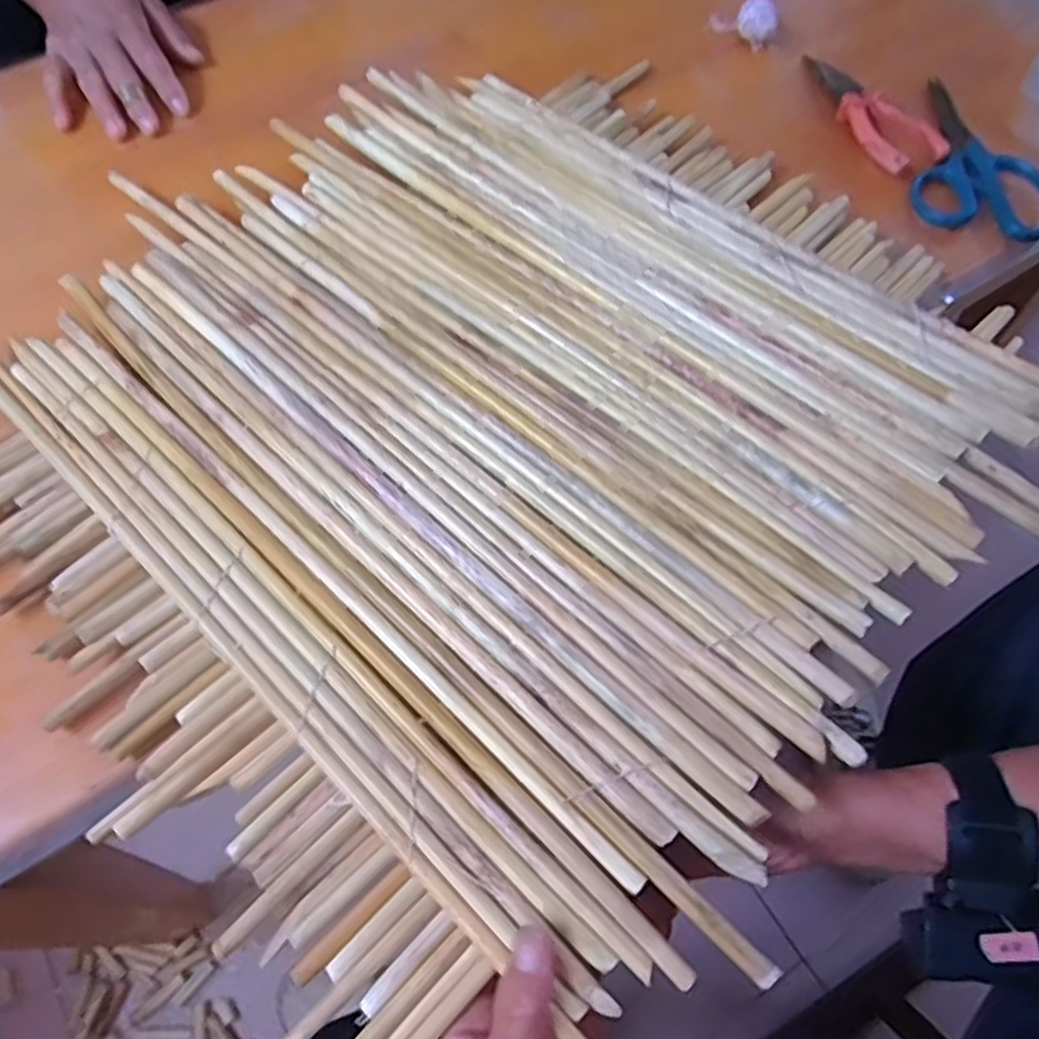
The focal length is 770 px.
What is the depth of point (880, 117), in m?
0.559
